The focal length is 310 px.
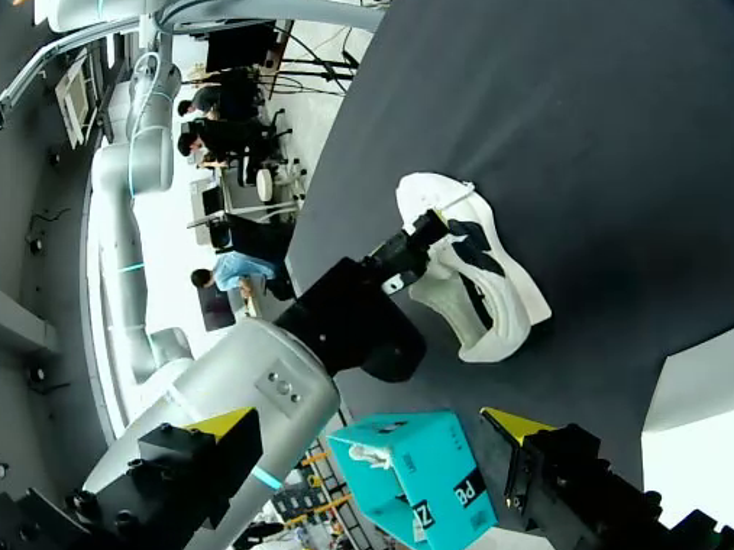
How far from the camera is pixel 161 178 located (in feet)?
1.561

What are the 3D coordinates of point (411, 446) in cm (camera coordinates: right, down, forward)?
(7.6, 28.6, 45.1)

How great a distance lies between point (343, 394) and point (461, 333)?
772 mm

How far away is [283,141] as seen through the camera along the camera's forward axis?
10.721ft

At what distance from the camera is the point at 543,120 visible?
272mm

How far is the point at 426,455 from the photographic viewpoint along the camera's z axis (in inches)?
17.81

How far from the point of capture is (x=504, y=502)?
418mm

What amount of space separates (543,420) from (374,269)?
332 mm

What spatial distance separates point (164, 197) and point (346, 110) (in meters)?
3.977

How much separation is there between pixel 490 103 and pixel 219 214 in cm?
339.6

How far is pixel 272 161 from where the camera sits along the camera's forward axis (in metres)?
3.270

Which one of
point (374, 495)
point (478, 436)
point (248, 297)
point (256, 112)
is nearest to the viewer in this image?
point (478, 436)

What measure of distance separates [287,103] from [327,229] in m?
2.881

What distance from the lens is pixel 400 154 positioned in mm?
500

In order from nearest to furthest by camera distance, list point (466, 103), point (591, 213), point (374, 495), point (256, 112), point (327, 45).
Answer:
1. point (591, 213)
2. point (466, 103)
3. point (374, 495)
4. point (327, 45)
5. point (256, 112)

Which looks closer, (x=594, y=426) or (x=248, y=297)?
(x=594, y=426)

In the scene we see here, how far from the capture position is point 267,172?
2734 millimetres

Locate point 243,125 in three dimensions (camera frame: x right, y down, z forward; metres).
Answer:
(-1.368, -1.703, 2.944)

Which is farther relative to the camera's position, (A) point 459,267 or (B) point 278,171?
(B) point 278,171

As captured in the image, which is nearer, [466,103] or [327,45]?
[466,103]

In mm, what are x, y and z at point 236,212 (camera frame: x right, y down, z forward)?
(-1441, -718, 3139)

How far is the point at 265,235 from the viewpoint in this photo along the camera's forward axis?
2258 mm

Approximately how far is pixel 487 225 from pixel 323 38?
261.5 centimetres
